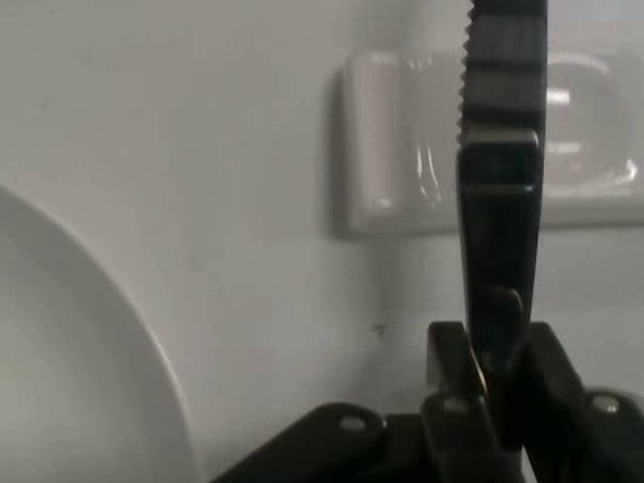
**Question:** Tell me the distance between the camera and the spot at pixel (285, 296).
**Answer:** about 224mm

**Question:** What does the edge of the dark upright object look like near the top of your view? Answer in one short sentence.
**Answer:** Its left edge has a row of small, saw-like teeth.

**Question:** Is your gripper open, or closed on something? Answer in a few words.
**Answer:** Closed on something

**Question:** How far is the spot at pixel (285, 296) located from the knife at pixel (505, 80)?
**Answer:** about 91mm

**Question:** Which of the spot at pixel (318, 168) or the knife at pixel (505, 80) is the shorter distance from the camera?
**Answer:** the knife at pixel (505, 80)

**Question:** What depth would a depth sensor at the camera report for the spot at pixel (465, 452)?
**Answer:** about 122mm

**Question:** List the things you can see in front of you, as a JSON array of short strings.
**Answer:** ["knife", "round white plate", "white rectangular dish", "white surface", "black gripper"]

